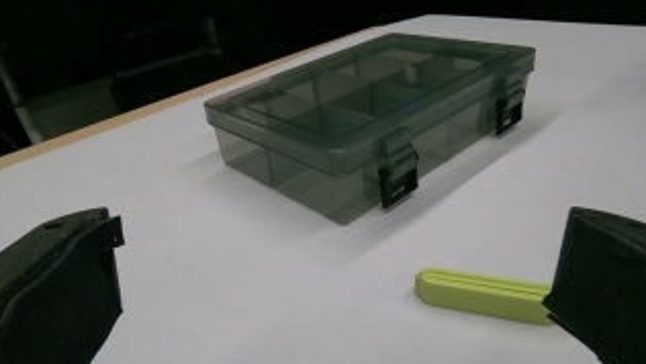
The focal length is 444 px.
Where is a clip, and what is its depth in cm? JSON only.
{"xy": [483, 293], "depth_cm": 17.3}
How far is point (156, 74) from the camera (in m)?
1.362
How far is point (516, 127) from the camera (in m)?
0.315
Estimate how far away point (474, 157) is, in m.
0.285
